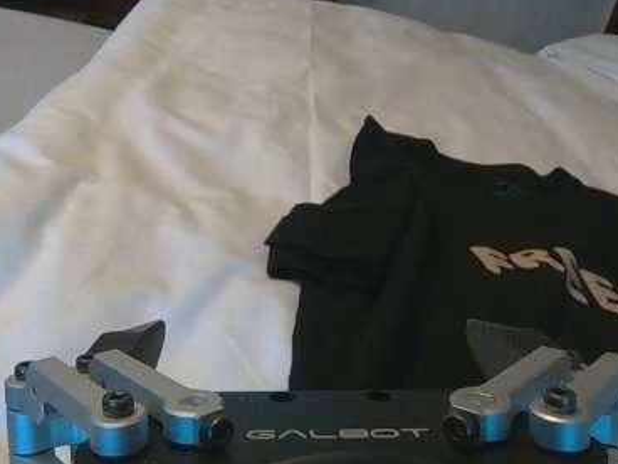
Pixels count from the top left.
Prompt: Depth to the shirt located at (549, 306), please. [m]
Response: roughly 0.518 m

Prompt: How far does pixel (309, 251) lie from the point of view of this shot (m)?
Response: roughly 0.468 m

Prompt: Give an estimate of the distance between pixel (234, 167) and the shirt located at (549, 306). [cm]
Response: roughly 29.1 cm

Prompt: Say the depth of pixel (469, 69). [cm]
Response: roughly 121.9 cm

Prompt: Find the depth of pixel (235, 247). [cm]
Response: roughly 48.4 cm

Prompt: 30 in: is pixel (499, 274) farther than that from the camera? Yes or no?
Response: no

